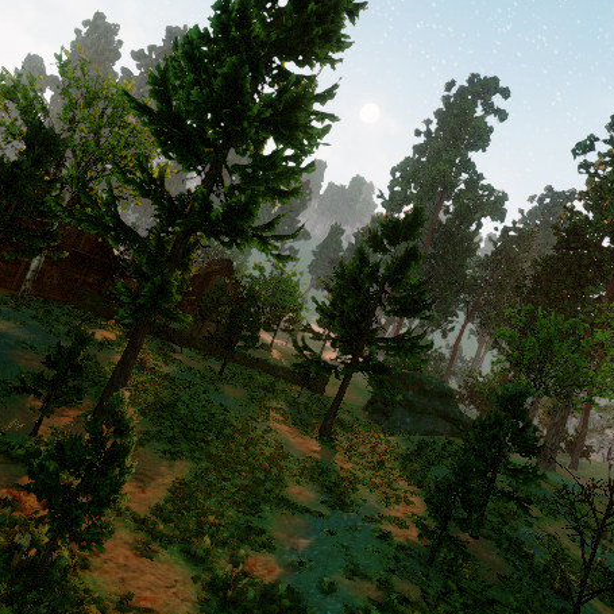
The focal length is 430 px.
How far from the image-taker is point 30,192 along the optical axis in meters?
17.0

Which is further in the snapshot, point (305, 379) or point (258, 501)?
point (305, 379)

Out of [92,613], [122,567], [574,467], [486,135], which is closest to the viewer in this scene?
[92,613]

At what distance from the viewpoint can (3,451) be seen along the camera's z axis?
1125 centimetres

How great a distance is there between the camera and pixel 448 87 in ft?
248

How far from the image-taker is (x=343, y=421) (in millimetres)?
31669

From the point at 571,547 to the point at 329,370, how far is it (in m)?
12.9

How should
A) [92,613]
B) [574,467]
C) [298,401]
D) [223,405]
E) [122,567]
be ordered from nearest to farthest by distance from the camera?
[92,613], [122,567], [223,405], [298,401], [574,467]

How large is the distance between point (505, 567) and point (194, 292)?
119ft

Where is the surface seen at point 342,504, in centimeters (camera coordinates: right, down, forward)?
(135, 794, 1833)

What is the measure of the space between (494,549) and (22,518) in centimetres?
1592

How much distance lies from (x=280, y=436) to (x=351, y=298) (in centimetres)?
815

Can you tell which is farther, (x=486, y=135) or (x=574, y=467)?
(x=486, y=135)

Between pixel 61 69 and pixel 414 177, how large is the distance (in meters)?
59.5

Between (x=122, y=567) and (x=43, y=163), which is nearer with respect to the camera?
(x=122, y=567)

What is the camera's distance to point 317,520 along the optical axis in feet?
53.2

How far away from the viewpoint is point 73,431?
14.7 metres

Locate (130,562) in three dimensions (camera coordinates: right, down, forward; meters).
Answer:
(-4.06, 5.78, 9.99)

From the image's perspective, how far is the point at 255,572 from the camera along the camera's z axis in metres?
11.9

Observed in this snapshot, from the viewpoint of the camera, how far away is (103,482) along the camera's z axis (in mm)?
7501

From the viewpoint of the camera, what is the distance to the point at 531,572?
16.5 metres

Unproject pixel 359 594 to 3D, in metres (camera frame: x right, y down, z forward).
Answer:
(1.29, 7.31, 11.74)

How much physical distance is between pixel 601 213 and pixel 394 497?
136 feet
